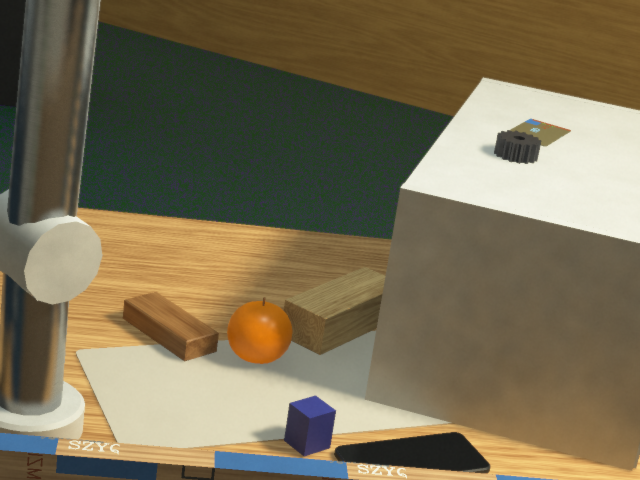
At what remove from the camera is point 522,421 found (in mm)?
1465

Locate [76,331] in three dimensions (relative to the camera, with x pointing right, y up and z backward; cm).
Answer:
(-27.4, -10.3, -156.8)

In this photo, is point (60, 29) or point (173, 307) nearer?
point (60, 29)

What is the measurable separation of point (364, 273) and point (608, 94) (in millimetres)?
3205

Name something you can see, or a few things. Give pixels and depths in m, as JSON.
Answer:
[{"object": "card", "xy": [542, 131], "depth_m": 1.652}]

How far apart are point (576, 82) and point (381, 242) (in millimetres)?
2991

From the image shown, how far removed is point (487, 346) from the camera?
4.747ft

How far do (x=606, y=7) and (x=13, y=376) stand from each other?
3660 mm

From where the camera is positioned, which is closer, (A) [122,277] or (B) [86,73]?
(B) [86,73]

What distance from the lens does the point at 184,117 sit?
4.575m

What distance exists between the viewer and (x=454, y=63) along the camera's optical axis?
16.156 ft

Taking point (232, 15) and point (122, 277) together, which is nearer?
point (122, 277)

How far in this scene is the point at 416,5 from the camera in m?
4.919

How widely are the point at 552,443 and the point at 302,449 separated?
0.272 metres

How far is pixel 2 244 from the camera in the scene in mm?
1261

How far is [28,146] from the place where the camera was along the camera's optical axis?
1.226 m

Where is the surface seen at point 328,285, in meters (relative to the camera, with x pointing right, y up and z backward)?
(0.010, -0.054, -1.654)

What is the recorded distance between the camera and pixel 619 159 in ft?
5.237
